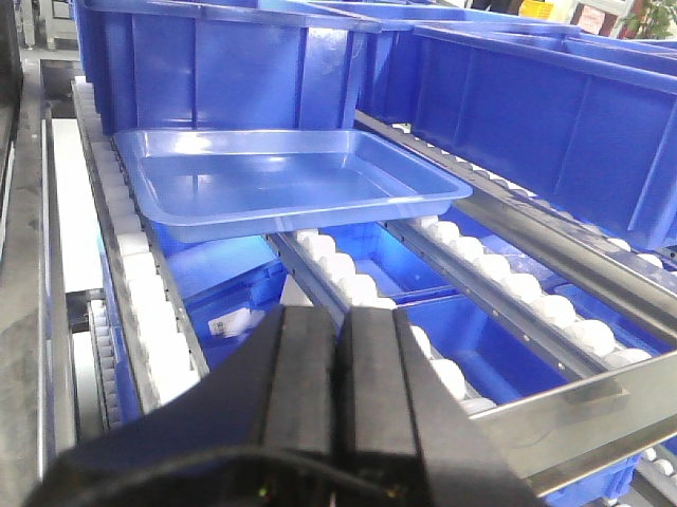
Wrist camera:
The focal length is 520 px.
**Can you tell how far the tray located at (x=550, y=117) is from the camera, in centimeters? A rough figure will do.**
64cm or so.

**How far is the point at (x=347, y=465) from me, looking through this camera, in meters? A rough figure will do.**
About 0.07m from the camera.

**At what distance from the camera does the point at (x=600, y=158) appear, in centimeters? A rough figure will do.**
Its depth is about 59cm.

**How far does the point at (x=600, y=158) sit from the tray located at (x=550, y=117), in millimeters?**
~85mm

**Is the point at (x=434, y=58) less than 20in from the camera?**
No.

